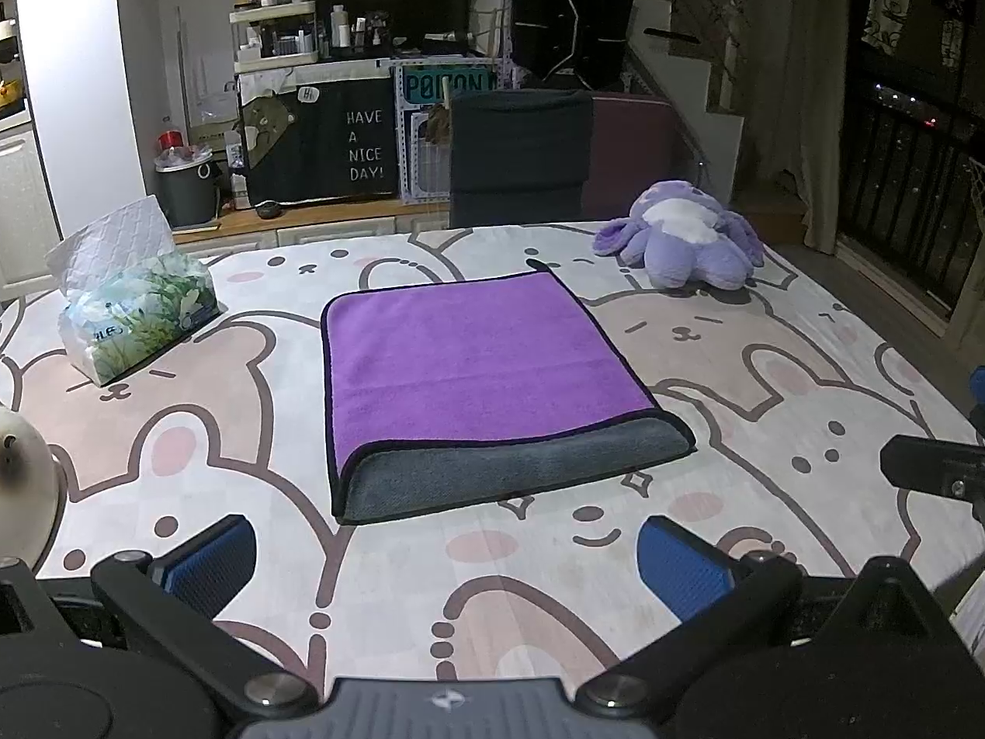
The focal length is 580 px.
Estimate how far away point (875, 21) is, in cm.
138.0
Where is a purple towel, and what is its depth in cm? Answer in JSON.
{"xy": [463, 392], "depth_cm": 53.2}
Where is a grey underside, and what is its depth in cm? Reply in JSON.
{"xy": [419, 479], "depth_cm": 42.6}
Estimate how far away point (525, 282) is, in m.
0.702
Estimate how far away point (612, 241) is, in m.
0.774
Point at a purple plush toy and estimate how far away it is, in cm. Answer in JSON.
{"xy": [678, 230], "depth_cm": 69.6}
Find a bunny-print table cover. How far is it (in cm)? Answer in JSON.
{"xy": [790, 395], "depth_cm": 53.1}
